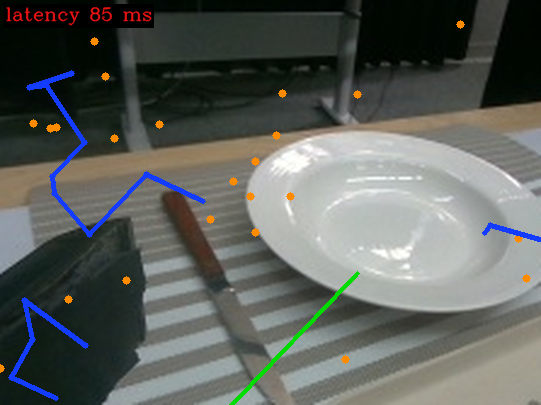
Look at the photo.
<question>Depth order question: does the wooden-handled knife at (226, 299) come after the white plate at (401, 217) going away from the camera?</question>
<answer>no</answer>
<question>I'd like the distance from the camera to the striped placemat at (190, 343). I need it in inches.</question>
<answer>11.5</answer>
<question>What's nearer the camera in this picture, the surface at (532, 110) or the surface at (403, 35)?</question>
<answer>surface at (532, 110)</answer>
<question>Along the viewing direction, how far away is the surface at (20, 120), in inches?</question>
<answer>74.0</answer>
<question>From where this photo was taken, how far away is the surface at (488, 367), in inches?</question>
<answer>10.9</answer>
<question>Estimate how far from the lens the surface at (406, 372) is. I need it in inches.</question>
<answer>10.3</answer>
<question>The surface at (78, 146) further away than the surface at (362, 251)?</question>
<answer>yes</answer>
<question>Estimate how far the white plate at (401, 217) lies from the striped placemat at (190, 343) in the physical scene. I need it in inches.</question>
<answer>7.3</answer>
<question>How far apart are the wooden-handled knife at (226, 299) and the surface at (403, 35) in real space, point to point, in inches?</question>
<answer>94.0</answer>
